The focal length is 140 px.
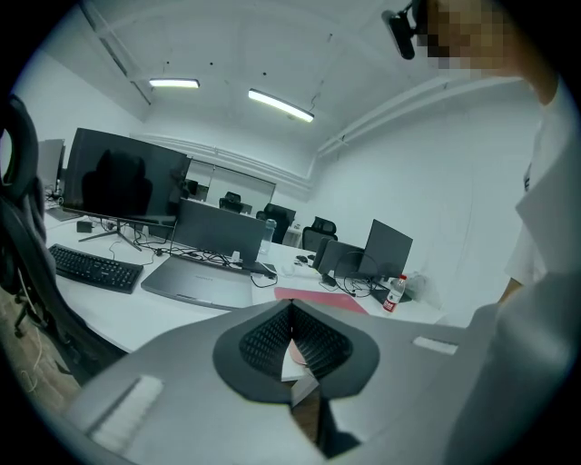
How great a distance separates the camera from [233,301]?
390 millimetres

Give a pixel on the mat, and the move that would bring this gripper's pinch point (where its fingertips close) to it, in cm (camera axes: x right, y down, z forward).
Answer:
(320,299), offset (14.1, 26.6, 48.7)

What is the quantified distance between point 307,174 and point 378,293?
11.055ft

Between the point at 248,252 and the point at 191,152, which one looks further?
the point at 191,152

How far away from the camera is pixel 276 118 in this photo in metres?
2.779

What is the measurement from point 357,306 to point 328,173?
3268mm

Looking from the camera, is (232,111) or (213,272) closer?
(213,272)

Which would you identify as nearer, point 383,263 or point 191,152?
point 383,263

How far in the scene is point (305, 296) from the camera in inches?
23.22

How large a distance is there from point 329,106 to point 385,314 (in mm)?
3313

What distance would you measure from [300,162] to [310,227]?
2.593 meters

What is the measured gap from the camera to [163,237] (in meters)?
0.586

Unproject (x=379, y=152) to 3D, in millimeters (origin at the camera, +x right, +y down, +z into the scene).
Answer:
(1448, -1282, 1799)

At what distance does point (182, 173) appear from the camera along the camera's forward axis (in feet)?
1.678

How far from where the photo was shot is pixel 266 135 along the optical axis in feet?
10.212

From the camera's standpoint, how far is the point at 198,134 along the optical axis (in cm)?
269.8

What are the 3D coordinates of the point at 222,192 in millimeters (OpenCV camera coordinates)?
(-1876, -1114, 3577)

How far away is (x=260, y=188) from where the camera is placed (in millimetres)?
3823
